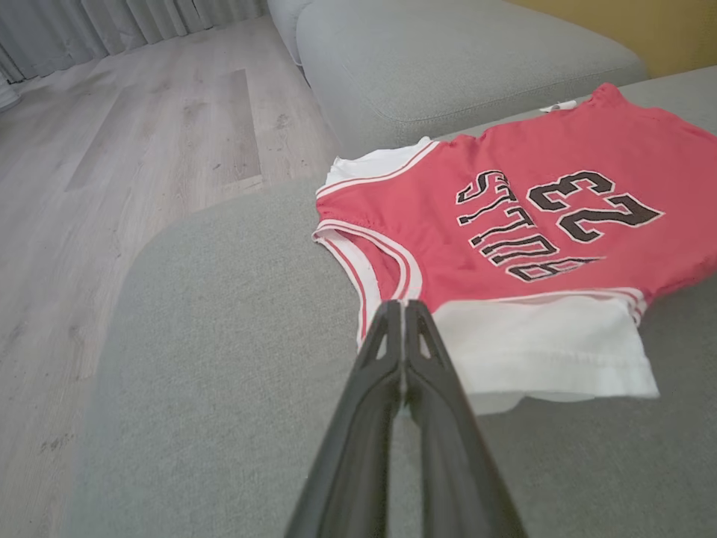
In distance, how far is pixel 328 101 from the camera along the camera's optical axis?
99.1 centimetres

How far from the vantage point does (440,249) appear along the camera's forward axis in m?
0.30

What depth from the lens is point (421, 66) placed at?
690mm

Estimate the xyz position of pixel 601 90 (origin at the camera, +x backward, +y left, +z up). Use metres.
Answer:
(-0.433, -0.309, 0.229)

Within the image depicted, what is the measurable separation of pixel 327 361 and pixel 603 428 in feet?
0.61

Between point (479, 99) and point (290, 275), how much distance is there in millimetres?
480

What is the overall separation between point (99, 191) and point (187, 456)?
4.788 ft

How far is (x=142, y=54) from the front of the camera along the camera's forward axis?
2849 mm

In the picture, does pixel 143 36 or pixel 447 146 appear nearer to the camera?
pixel 447 146

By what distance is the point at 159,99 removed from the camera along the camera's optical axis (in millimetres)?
2022

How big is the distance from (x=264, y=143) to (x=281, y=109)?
306 mm

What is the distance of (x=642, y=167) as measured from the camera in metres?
0.32

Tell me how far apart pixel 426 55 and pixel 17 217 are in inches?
59.76

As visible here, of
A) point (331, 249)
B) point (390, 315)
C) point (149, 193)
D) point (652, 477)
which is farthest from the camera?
point (149, 193)

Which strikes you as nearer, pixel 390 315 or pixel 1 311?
pixel 390 315

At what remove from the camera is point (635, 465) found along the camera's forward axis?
0.605ft

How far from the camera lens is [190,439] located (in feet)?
0.85

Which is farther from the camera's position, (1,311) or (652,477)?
(1,311)

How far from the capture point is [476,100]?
609mm

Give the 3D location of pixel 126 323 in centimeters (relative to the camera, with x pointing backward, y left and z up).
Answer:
(-37.2, 22.2, -5.3)

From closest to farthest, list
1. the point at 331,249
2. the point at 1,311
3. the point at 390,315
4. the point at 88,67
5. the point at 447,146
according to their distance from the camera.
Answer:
the point at 390,315
the point at 331,249
the point at 447,146
the point at 1,311
the point at 88,67

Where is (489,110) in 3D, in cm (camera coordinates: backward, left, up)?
(-60.9, -22.3, 27.2)

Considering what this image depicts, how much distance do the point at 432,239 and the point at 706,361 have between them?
21.4 cm
